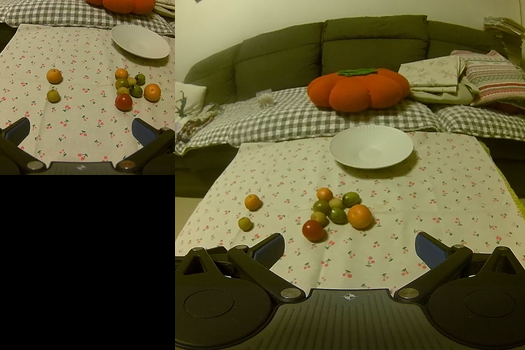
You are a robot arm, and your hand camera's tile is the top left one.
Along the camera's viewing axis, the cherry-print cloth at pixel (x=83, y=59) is 17.5 in out.
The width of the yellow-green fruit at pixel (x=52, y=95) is 1.1 in.
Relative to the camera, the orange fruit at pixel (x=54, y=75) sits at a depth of 14.1 in.
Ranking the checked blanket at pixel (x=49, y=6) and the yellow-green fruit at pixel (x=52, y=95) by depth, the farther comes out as the checked blanket.
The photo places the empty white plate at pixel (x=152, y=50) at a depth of 19.4 in.
